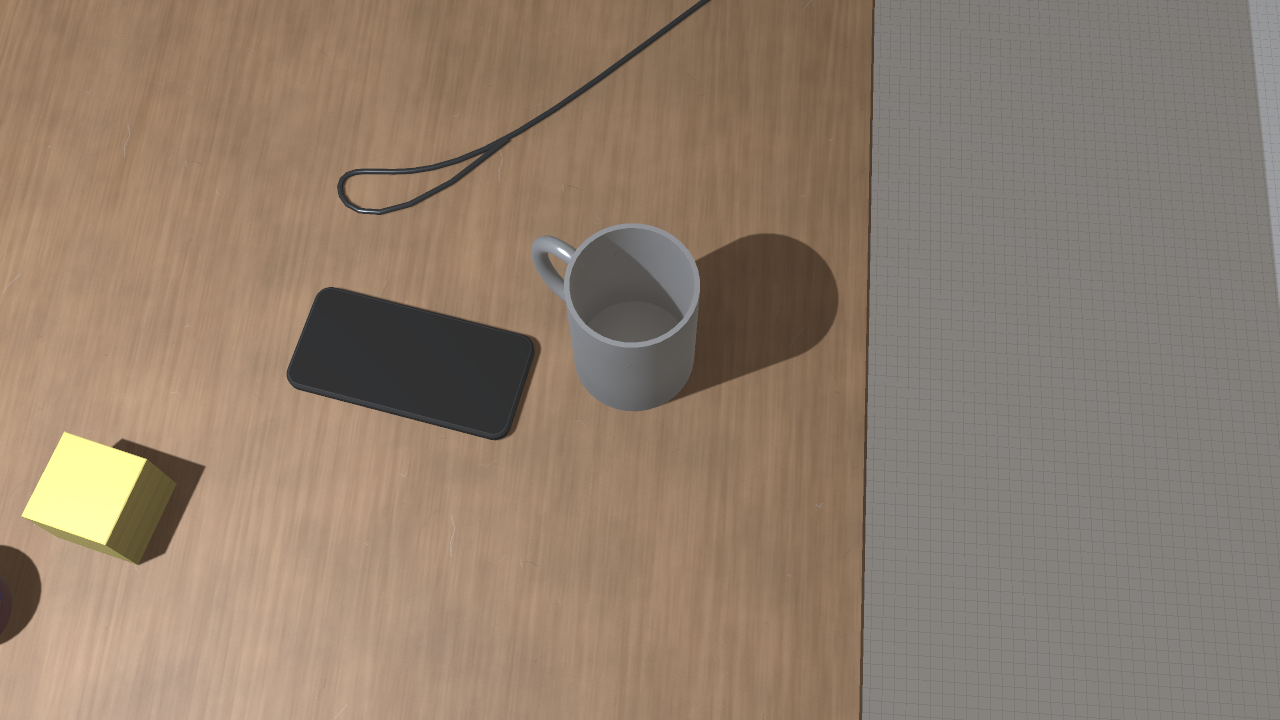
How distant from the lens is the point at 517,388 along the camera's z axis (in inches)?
32.39

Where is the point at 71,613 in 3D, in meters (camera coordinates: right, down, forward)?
(-0.331, 0.148, 0.783)

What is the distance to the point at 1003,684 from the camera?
4.669ft

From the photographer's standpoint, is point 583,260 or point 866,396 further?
point 866,396

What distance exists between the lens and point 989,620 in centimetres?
144.7

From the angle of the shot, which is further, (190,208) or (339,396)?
(190,208)

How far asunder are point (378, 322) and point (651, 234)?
19.5 centimetres

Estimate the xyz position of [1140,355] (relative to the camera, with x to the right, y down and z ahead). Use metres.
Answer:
(0.579, -0.005, 1.556)

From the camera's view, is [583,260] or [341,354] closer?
[583,260]

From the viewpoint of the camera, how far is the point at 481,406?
2.686 ft

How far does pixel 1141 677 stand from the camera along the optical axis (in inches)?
56.09

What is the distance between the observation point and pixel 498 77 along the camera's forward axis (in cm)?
91.2

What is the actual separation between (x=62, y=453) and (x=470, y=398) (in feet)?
0.766

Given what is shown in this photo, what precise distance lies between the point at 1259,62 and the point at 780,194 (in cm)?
110.3

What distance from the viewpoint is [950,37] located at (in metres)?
1.713

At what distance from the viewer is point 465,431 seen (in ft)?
2.676

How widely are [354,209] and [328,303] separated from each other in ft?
0.228
